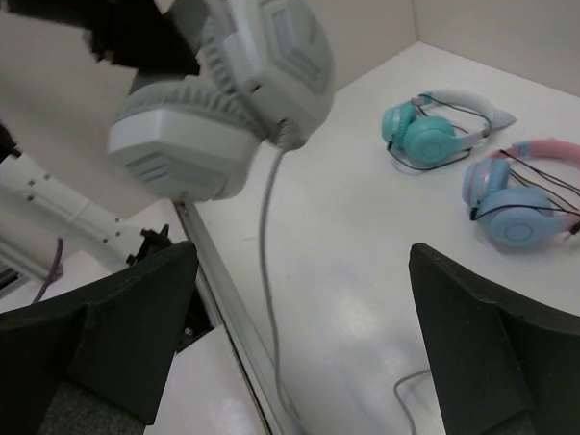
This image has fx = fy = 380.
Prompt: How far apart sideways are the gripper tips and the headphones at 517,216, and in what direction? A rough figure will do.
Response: About 26 centimetres to the right, I think.

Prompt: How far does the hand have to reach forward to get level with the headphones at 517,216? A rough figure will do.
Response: Something like 22 centimetres.

